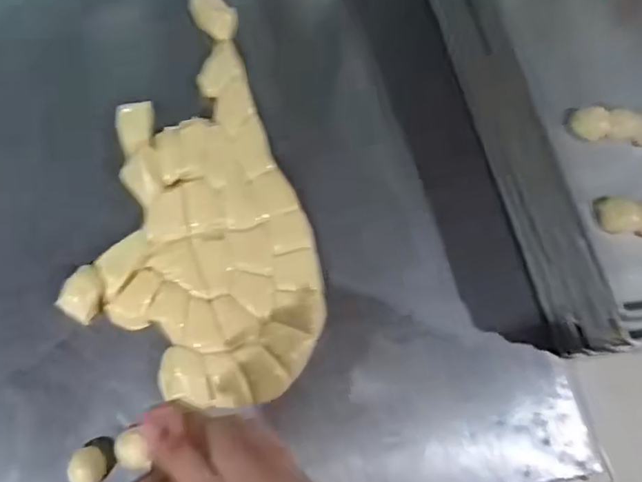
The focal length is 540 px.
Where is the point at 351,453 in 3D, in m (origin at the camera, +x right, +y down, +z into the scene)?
(0.022, 0.211, 0.577)

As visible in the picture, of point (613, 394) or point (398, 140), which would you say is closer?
point (398, 140)

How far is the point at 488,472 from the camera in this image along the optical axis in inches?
24.46

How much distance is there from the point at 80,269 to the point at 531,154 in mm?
510

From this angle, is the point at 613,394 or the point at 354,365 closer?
the point at 354,365

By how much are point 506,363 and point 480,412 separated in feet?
0.190

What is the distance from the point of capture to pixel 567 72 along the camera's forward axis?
0.752 meters

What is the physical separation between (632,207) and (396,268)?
9.78 inches

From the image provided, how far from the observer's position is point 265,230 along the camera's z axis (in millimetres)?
607

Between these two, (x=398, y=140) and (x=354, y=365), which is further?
(x=398, y=140)

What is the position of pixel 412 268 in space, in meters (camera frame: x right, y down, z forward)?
(0.094, 0.030, 0.654)

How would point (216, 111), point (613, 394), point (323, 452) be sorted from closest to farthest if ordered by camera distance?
point (323, 452) < point (216, 111) < point (613, 394)

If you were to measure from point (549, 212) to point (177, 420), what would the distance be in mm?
461

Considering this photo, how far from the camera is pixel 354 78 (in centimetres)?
70.2

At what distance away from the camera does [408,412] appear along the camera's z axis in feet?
1.997

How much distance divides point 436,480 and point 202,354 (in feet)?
0.880

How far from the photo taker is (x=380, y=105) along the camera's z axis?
2.292ft

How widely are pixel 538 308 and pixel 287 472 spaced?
1.413 feet

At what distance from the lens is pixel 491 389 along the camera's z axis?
2.094 ft

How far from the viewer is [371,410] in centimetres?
59.4

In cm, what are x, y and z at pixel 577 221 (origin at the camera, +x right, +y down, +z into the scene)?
(24.5, -2.3, 61.8)

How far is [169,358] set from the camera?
1.756 ft

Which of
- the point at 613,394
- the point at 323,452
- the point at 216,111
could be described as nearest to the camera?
the point at 323,452
